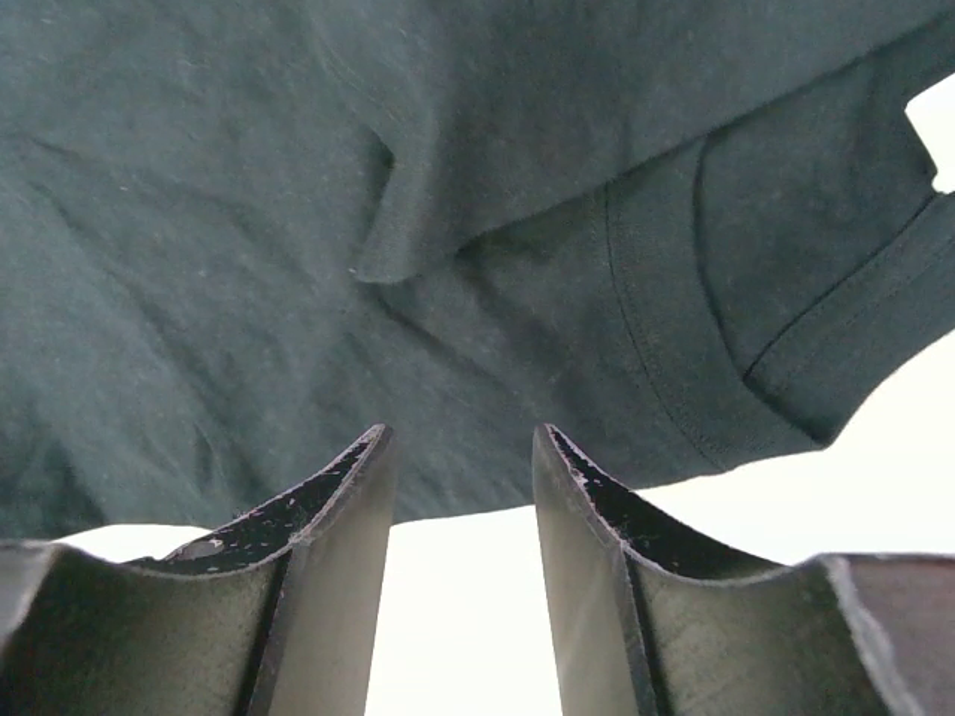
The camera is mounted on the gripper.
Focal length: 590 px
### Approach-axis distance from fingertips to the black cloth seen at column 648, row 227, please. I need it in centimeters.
3.9 centimetres

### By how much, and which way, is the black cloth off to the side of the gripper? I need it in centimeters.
right by 4.7 centimetres

